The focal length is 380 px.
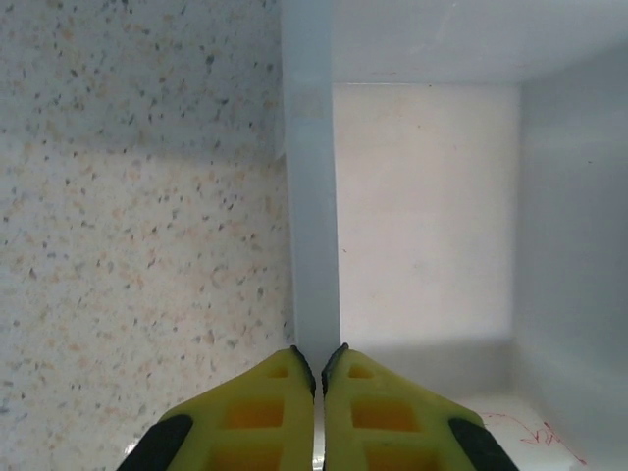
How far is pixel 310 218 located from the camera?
0.085 m

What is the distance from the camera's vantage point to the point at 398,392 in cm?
6.9

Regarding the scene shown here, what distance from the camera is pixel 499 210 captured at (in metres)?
0.174

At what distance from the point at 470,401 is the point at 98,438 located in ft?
0.554

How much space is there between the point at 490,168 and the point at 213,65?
12.7 cm

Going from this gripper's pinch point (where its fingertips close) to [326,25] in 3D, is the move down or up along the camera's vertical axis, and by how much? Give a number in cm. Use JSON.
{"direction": "up", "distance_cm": 7.9}

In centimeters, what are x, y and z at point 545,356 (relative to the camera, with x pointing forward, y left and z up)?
(16.9, -10.3, -5.4)

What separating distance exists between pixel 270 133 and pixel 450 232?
0.298 feet

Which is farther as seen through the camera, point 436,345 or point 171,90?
point 436,345

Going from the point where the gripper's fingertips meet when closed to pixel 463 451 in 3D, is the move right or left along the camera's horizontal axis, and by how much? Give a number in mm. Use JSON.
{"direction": "right", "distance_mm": 19}

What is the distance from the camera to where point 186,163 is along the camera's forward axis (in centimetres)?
15.4

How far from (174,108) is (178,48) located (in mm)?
23

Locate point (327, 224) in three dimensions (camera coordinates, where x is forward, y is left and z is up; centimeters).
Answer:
(8.6, -0.3, 0.2)

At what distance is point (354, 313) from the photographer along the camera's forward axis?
0.558 ft

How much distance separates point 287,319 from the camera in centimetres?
16.7

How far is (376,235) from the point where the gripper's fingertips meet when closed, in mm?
86

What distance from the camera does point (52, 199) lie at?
14.8 centimetres

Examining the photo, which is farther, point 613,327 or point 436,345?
point 436,345

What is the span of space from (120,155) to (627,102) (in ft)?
0.615

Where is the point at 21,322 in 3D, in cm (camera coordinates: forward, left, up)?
(15.1, 11.7, -3.5)

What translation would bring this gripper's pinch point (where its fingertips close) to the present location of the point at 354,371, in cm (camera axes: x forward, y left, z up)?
(-1.5, -0.7, 0.6)

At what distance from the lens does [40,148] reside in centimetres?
14.5

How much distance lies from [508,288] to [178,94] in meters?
0.169

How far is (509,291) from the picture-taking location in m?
0.180
